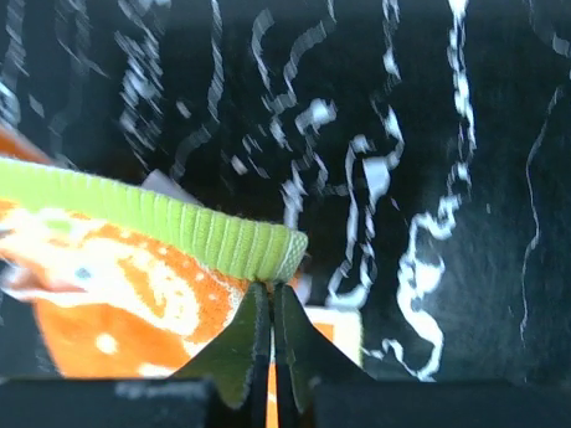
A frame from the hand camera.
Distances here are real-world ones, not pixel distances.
Next, the distance between point (517, 300) and point (248, 73). Roughly is fine.
196 mm or so.
What distance is there between point (566, 175) and point (354, 263)? Roughly is fine.
They're about 120 mm apart.
So how far away from us is point (354, 263) in this picture? Roughly is fine.
I'd estimate 275 mm.
Please give distance of point (216, 63) from point (503, 87). Roughly is fine.
They're about 161 mm apart.
Guess how far point (364, 53) is from the lens. Roughly is fine.
About 276 mm from the camera.
Please tell me the depth of point (503, 87) as seen from the camera. Roughly is fine.
Somewhere near 262 mm.
Please tell me the depth of point (248, 73) as seen from the camera. Roughly is fine.
It's 289 mm away.
